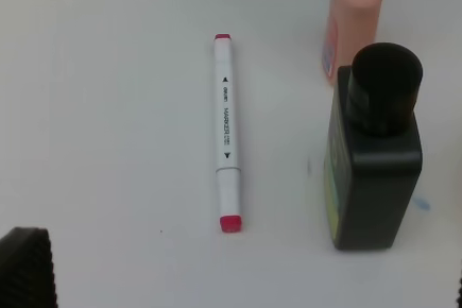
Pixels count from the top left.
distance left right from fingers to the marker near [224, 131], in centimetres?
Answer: left by 1.1 cm
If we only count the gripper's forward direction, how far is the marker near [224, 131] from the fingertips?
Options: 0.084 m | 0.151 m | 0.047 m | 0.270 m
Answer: 0.270 m
